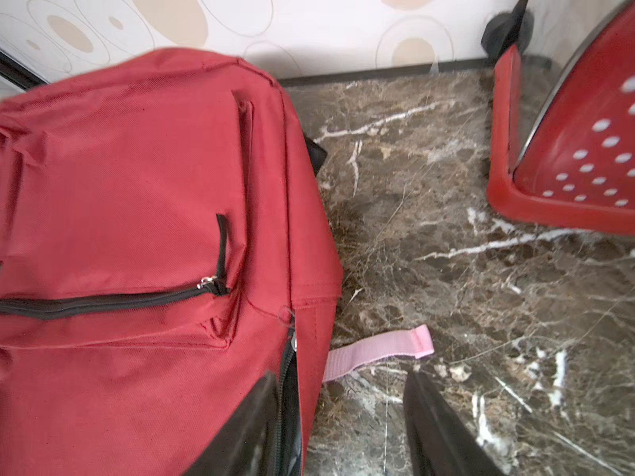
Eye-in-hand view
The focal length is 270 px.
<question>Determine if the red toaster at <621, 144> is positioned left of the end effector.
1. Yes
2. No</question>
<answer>2.</answer>
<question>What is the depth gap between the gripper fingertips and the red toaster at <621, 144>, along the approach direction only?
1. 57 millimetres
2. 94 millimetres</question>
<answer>2.</answer>
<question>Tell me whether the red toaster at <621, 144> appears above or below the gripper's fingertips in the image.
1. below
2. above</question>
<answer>2.</answer>
